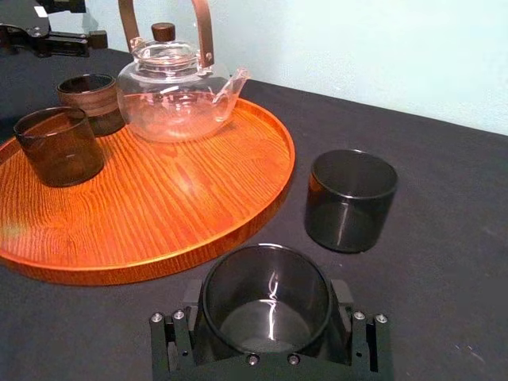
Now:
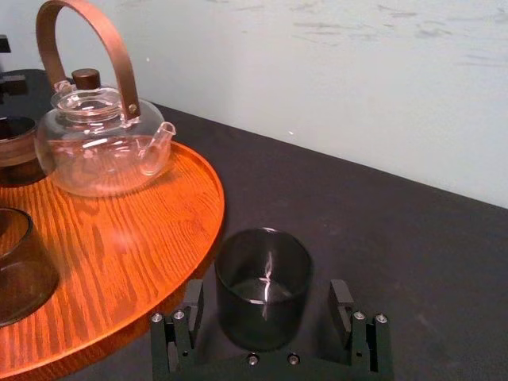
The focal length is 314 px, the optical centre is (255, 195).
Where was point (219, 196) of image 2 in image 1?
[285, 139]
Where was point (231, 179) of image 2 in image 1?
[290, 128]
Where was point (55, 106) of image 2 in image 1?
[136, 57]
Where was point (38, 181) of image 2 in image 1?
[118, 130]
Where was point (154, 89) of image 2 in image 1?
hidden
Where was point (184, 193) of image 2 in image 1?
[250, 138]
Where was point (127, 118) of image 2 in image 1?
[203, 66]
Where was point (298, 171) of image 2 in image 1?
[351, 120]
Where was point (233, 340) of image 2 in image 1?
[324, 245]
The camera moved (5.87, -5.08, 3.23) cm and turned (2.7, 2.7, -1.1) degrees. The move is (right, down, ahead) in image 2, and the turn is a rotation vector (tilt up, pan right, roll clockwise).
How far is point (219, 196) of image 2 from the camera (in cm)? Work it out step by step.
Same point in image 1: (285, 139)
Lens distortion: small
Without the rotation = (285, 139) rotated by (-2.7, -2.7, 1.1) degrees = (271, 155)
Disparity in x = 271 − 219 = 52 px
Pixels from centre = 271 − 255 = 16 px
Depth = (focal length × move right − pixels from centre × move ahead) / disparity = (314 × 5.87 − 16 × 3.23) / 52 = (1843.18 − 51.68) / 52 = 1791.5 / 52 = 34.5 cm
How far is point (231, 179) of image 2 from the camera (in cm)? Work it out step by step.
Same point in image 1: (290, 128)
Lens distortion: small
Without the rotation = (290, 128) rotated by (-2.7, -2.7, 1.1) degrees = (276, 144)
Disparity in x = 276 − 231 = 45 px
Pixels from centre = 276 − 255 = 21 px
Depth = (focal length × move right − pixels from centre × move ahead) / disparity = (314 × 5.87 − 21 × 3.23) / 45 = (1843.18 − 67.83) / 45 = 1775.35 / 45 = 39.5 cm
